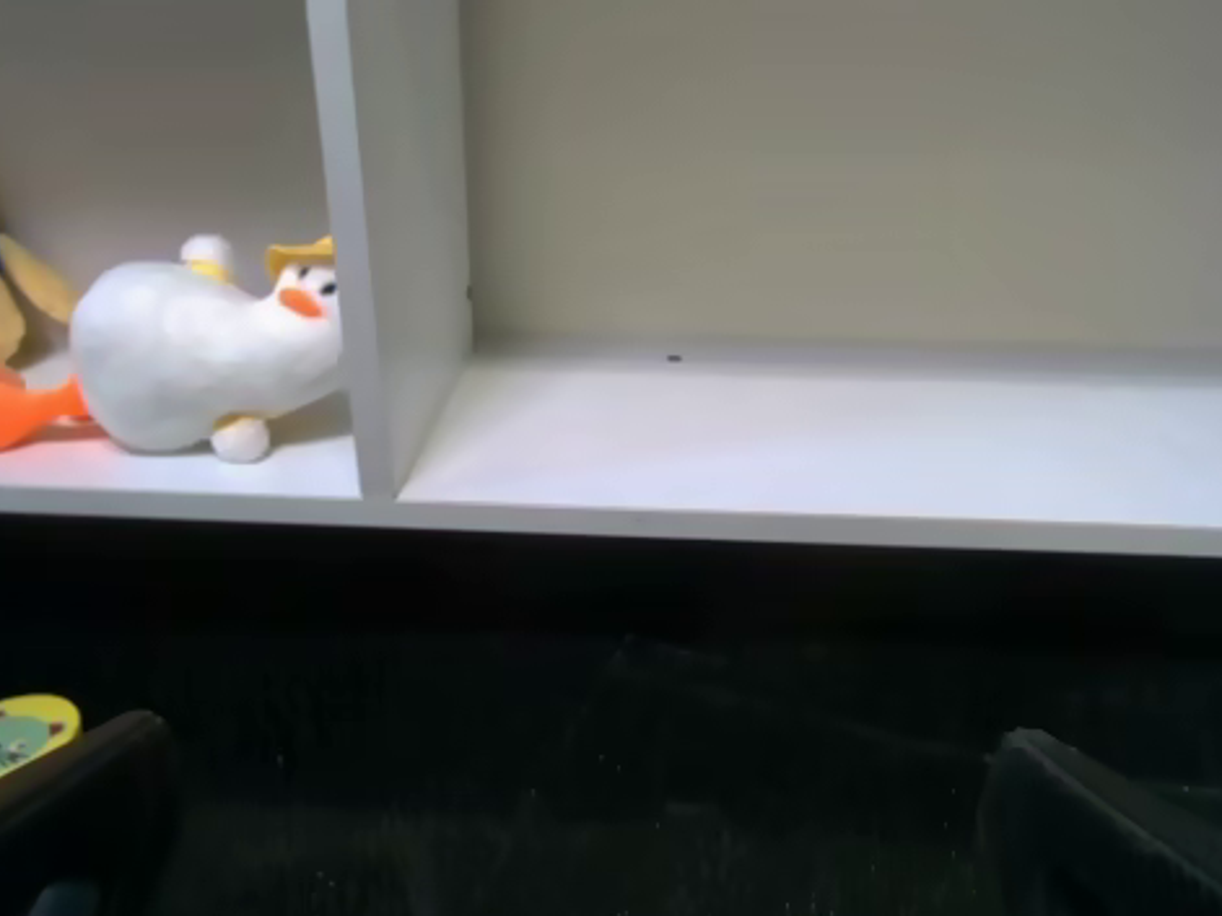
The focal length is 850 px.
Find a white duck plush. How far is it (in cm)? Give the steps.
Pixel: (203, 359)
Opposite edges: (144, 450), (149, 264)
Size in the image = √((149 - 144)² + (450 - 264)²) = 186 px
Real size ≈ 7.7 cm
Distance = focal length × real size / size in the image = 850 × 7.7 / 186 = 35.2 cm
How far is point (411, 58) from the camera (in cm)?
33.8
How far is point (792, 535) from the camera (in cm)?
32.3
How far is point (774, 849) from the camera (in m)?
0.29
